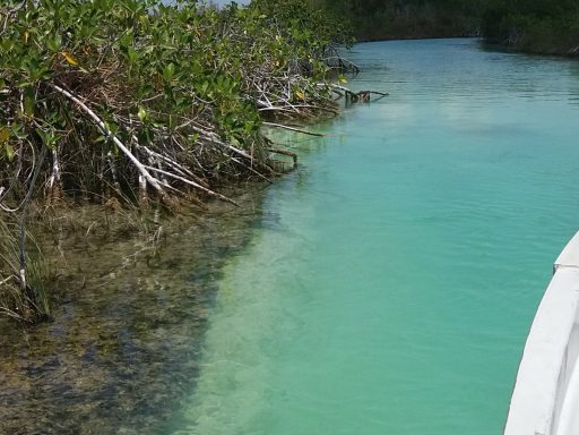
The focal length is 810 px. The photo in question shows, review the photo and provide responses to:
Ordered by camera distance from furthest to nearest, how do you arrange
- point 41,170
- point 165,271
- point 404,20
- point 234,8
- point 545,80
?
point 404,20, point 545,80, point 234,8, point 41,170, point 165,271

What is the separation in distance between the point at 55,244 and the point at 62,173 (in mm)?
1044

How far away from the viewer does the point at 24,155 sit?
257 inches

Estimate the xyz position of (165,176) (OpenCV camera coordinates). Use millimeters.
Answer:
(-1047, -356, 7054)

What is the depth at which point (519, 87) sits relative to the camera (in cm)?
1751

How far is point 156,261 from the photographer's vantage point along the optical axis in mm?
5657

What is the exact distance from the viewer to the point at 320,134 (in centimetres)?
1071

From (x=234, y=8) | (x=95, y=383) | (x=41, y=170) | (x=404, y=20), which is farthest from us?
(x=404, y=20)

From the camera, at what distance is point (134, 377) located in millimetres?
4003

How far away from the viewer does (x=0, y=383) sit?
12.7 feet

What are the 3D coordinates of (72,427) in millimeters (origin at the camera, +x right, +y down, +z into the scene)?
(-897, 874, 3545)

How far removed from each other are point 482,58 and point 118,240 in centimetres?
2369

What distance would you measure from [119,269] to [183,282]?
0.47 m

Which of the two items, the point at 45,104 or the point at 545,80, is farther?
the point at 545,80

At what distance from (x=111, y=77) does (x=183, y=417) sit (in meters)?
3.62

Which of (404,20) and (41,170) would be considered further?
(404,20)

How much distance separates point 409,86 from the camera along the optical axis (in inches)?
721

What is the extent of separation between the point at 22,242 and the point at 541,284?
312 cm

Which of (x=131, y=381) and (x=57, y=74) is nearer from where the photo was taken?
(x=131, y=381)

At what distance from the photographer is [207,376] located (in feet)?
13.4

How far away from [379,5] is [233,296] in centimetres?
4074

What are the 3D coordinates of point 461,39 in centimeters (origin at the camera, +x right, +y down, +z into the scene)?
(954, -988, 4393)

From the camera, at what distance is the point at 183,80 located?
6.65m
